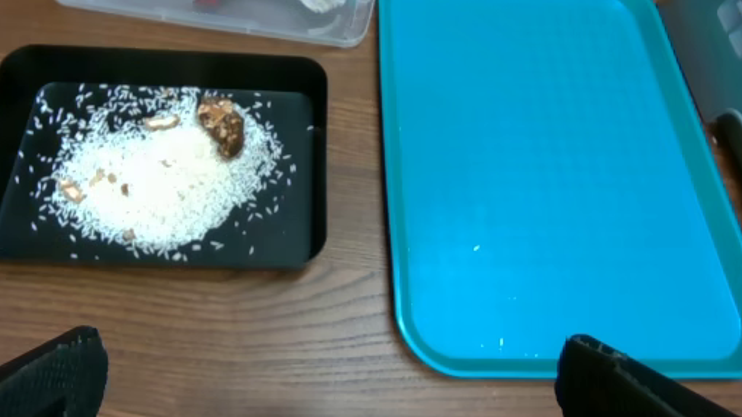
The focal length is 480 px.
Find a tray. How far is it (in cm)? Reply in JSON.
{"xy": [567, 235], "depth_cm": 40.1}
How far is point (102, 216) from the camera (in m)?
0.372
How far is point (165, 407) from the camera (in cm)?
32.4
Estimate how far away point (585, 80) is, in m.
0.474
